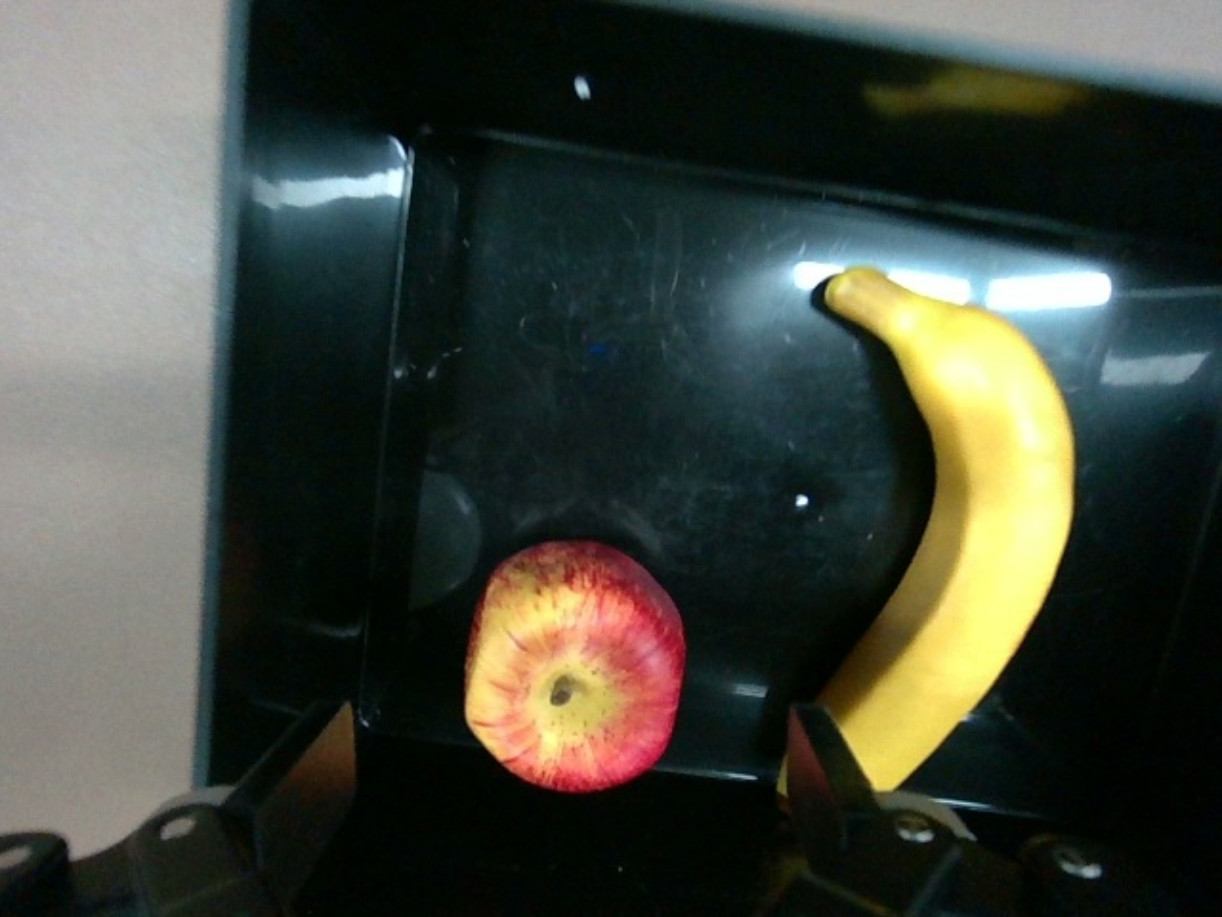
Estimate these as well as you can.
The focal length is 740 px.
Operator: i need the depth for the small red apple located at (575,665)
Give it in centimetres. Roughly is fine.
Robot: 21 centimetres
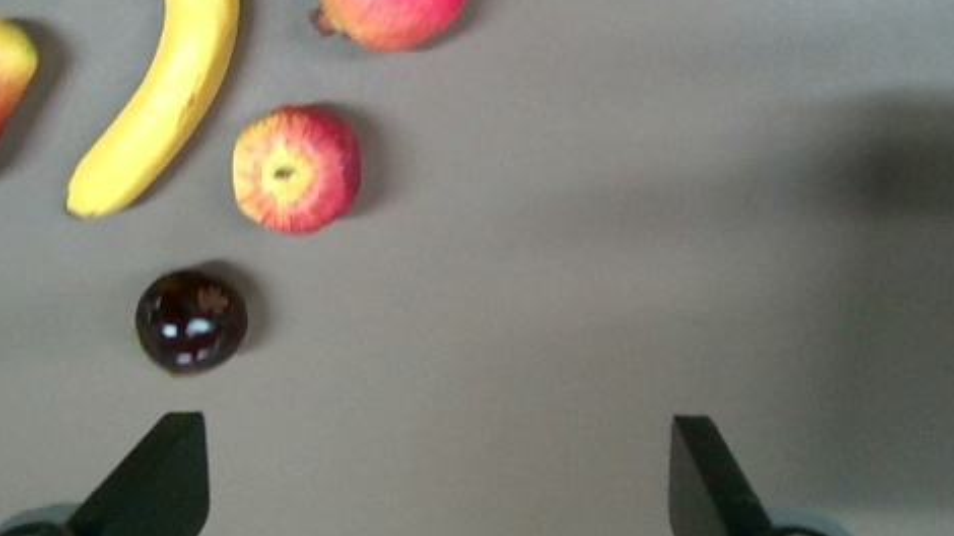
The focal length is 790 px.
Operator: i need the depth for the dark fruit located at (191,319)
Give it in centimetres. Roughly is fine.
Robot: 43 centimetres
